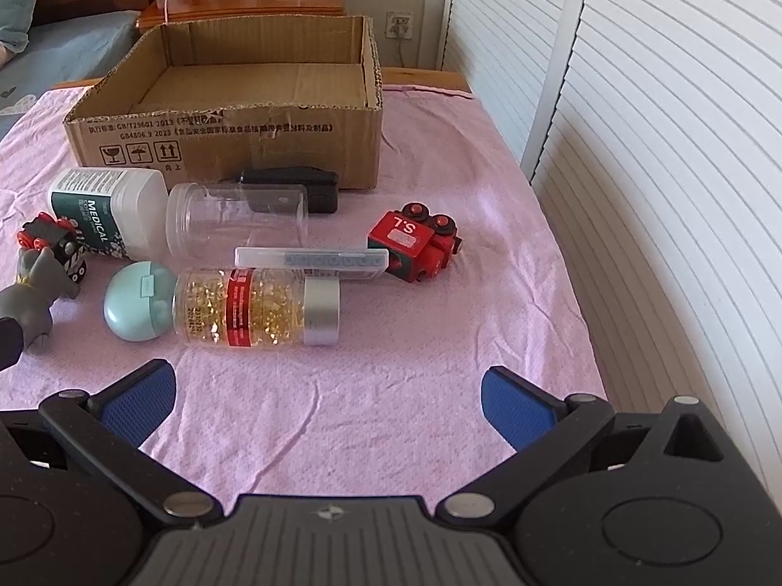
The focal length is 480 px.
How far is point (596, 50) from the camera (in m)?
0.524
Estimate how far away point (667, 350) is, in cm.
41.7
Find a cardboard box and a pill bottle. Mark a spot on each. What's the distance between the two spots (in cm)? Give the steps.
Cardboard box: at (315, 88), depth ≈ 49.0 cm
Pill bottle: at (212, 307), depth ≈ 25.4 cm
Gap in the image plane ≈ 21.4 cm
Depth gap = 49.0 - 25.4 = 23.6 cm
Straight-line distance = sqrt(gap in the image plane^2 + depth gap^2) = sqrt(21.4^2 + 23.6^2) = 31.9 cm
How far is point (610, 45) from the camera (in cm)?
49.0
